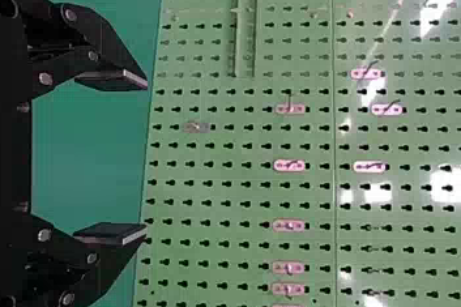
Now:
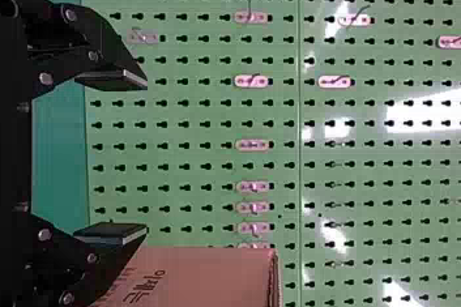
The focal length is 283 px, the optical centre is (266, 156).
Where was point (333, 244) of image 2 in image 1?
out of view
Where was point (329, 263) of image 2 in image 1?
out of view
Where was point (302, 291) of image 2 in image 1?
out of view
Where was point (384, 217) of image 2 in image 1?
out of view
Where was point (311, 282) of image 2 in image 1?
out of view
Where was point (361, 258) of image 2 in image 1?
out of view
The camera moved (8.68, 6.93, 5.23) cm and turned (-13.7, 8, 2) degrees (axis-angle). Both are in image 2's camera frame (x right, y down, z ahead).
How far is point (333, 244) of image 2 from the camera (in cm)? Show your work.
Match in image 1: out of view, so can't triangulate
Estimated depth ~ 71.0 cm
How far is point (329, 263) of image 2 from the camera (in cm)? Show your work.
Match in image 1: out of view, so can't triangulate
Estimated depth ~ 72.1 cm
